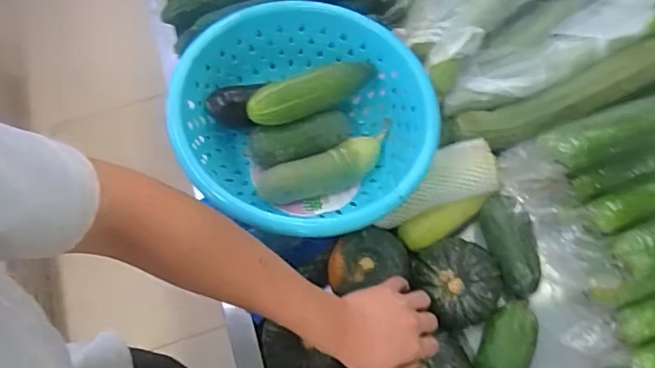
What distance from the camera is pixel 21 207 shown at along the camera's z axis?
1.071 ft

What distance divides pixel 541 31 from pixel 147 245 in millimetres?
653

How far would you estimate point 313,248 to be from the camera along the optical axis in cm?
71.2

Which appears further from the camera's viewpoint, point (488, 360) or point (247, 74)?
point (247, 74)

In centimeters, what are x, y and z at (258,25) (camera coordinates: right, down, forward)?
(-8.9, -20.5, 68.9)

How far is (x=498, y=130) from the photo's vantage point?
723mm

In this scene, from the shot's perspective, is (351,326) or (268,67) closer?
(351,326)

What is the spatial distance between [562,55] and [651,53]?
10.9 centimetres

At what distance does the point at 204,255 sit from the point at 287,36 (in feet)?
1.252

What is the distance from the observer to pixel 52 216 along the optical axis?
1.127ft

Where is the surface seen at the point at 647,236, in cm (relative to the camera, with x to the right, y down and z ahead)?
(37.1, 6.1, 60.5)

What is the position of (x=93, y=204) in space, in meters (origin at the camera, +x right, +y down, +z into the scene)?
(-0.160, 0.014, 0.368)

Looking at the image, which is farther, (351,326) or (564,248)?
(564,248)

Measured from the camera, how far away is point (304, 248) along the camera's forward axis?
2.340 feet

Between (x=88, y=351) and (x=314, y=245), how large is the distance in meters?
0.294

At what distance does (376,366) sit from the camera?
55.0 cm

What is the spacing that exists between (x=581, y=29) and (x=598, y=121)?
16.1 cm

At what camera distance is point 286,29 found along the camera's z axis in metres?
0.708

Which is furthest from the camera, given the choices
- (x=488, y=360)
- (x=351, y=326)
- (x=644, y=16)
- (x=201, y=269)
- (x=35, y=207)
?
(x=644, y=16)

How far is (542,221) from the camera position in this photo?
68.0 cm

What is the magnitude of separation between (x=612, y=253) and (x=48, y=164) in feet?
1.932

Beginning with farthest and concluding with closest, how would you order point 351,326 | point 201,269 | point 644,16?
point 644,16
point 351,326
point 201,269

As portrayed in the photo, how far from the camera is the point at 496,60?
2.591 feet
